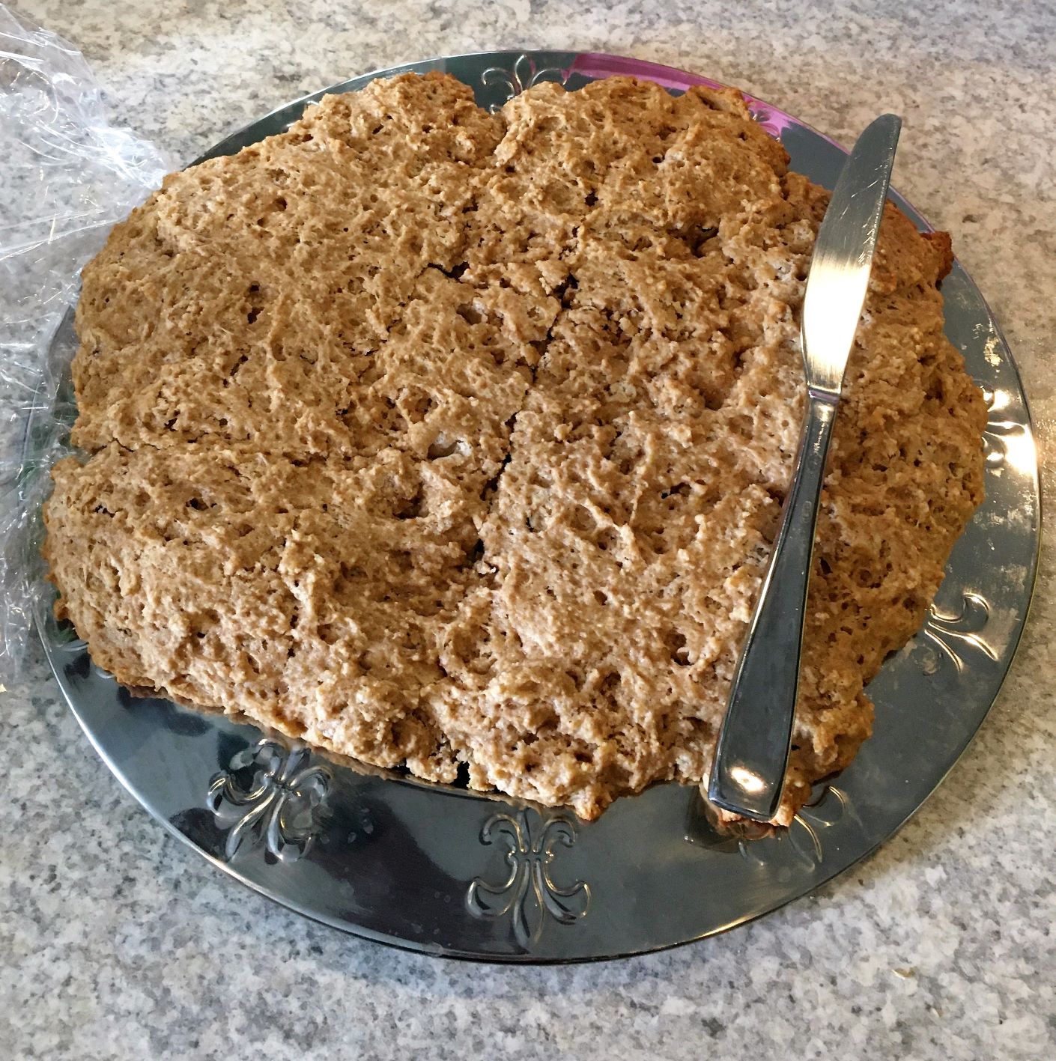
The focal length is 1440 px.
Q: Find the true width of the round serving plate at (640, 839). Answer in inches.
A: 11.6
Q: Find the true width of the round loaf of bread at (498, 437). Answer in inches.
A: 12.0
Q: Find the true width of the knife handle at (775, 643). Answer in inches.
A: 0.7
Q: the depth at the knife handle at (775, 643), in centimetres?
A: 44.3
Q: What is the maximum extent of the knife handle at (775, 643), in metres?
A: 0.130
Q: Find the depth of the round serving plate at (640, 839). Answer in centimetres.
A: 45.4
